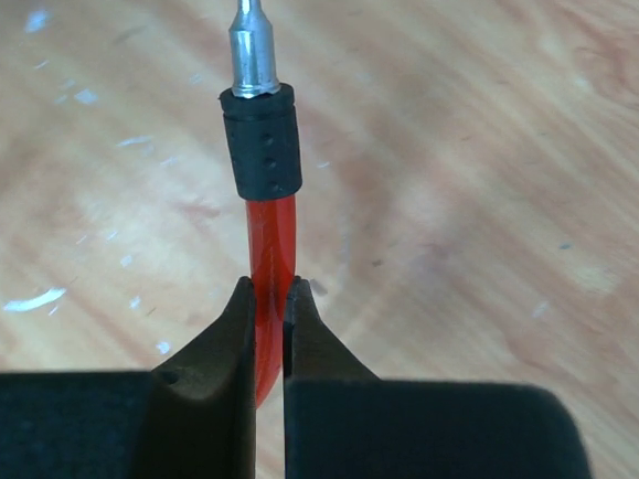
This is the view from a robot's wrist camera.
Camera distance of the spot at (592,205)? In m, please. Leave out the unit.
0.204

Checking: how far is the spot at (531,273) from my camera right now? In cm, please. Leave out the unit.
21.1

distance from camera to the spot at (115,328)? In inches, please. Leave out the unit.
9.2

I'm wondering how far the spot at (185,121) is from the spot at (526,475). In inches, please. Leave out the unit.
8.2

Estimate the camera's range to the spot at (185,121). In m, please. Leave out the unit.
0.212

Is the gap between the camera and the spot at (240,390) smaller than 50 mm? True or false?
false

